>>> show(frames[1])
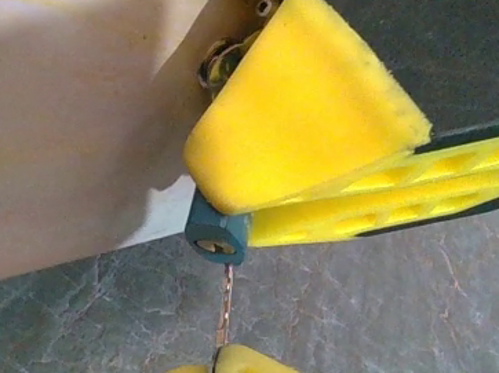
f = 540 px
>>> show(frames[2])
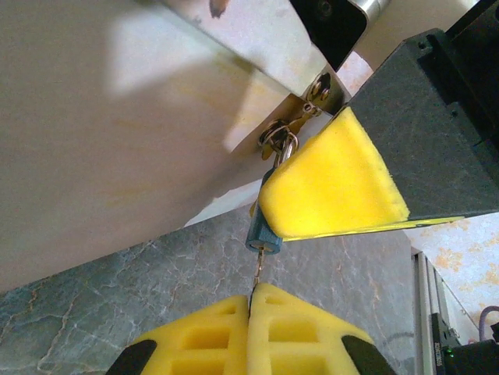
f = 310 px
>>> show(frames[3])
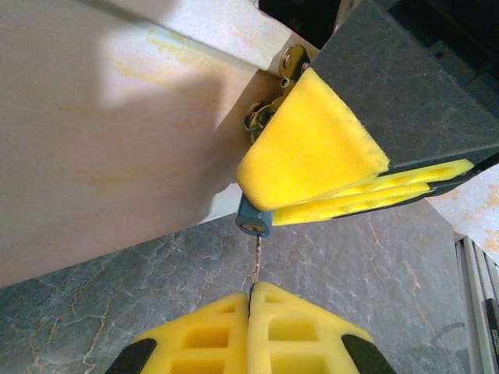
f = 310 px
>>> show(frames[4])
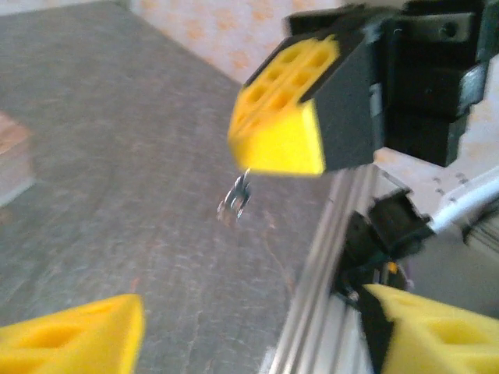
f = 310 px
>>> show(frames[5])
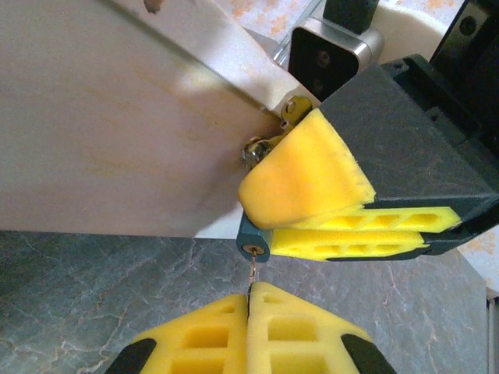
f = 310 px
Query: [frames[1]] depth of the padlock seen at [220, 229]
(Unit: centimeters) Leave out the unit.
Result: 10.1
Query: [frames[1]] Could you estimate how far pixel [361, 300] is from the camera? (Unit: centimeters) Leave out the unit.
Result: 29.8
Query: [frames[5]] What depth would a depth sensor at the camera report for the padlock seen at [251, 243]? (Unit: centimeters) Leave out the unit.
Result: 10.2
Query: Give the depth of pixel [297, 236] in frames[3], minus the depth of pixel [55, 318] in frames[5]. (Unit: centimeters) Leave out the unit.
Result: 12.8
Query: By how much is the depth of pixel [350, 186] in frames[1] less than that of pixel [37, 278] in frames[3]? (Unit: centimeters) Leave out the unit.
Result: 4.2
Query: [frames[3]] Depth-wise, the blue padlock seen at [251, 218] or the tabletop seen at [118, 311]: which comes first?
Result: blue padlock
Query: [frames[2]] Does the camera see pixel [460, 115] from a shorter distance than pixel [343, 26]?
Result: yes
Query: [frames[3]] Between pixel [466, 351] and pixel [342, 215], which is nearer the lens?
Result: pixel [342, 215]
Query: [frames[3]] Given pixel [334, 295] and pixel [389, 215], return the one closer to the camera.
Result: pixel [334, 295]
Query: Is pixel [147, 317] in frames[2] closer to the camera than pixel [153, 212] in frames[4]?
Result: yes
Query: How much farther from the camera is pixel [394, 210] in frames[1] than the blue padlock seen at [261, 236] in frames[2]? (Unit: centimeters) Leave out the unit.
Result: 2.4
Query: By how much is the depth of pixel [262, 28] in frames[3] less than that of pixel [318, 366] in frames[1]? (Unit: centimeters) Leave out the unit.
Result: 15.9
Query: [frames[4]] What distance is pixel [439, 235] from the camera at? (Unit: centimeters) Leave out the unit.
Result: 67.4
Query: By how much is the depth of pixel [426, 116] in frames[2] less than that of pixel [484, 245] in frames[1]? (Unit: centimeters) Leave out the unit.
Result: 36.5
